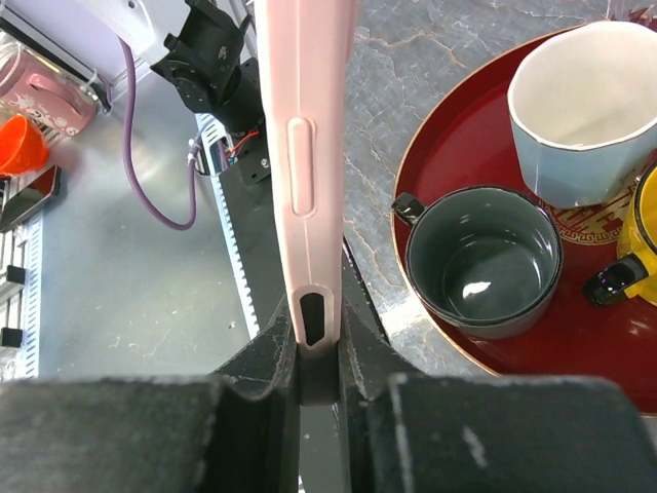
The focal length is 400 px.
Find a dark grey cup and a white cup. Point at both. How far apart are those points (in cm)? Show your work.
Dark grey cup: at (482, 262), depth ≈ 31.4 cm
White cup: at (590, 103), depth ≈ 23.4 cm
Difference in the image plane ≈ 10.2 cm
Depth difference = 31.4 - 23.4 = 8.0 cm
Straight-line distance = √(difference in the image plane² + depth difference²) = √(10.2² + 8.0²) = 13.0 cm
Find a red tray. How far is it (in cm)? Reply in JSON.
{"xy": [435, 169], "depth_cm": 36.7}
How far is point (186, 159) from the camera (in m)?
0.55
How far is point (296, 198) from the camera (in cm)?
7.0
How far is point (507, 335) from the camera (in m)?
0.28
